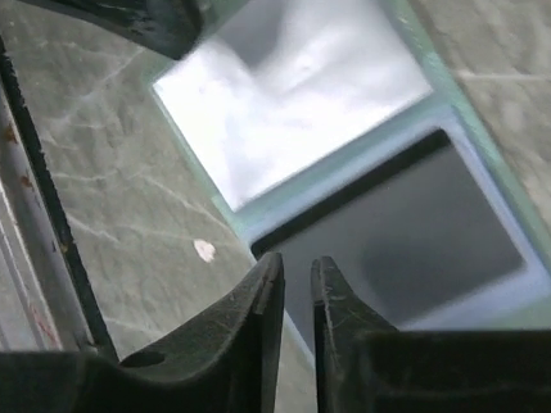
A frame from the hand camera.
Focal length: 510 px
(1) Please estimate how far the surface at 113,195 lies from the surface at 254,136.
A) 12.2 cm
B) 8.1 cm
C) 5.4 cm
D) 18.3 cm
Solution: B)
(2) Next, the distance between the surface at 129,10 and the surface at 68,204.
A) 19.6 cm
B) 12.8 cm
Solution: B)
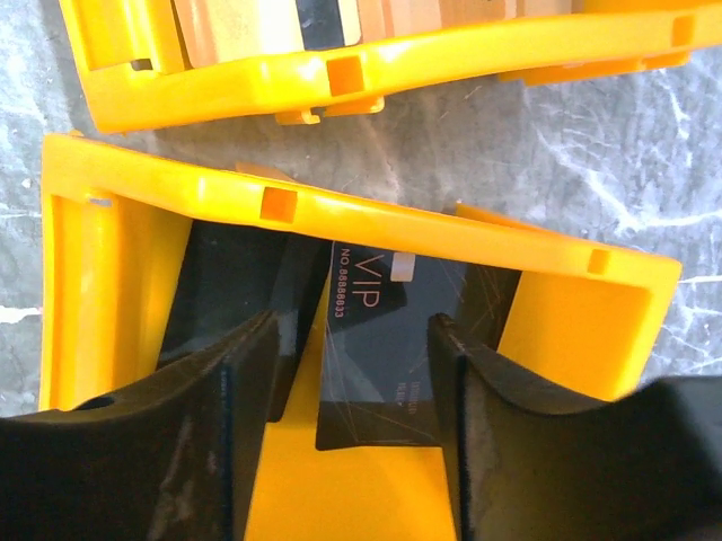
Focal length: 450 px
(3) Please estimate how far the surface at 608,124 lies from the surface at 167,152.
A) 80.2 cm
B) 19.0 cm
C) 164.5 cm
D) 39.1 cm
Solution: B)
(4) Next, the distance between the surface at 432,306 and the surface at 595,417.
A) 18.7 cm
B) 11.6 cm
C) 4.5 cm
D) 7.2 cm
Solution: B)
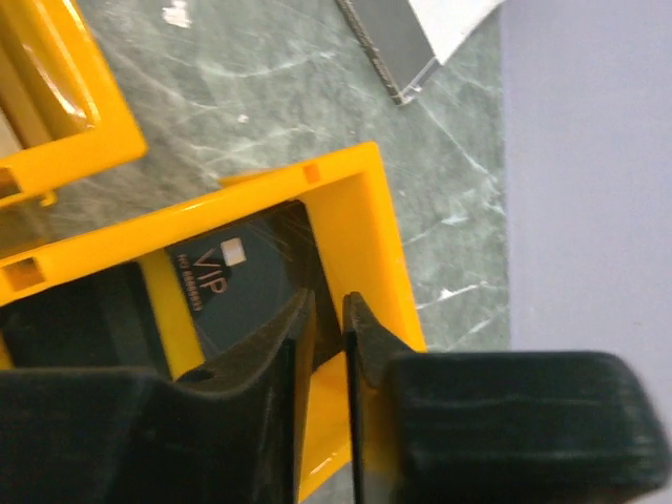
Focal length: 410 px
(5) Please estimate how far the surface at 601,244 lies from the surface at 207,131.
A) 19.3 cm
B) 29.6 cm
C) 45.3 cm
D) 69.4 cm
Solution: B)
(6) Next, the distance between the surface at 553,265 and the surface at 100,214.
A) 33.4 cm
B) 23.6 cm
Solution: A)
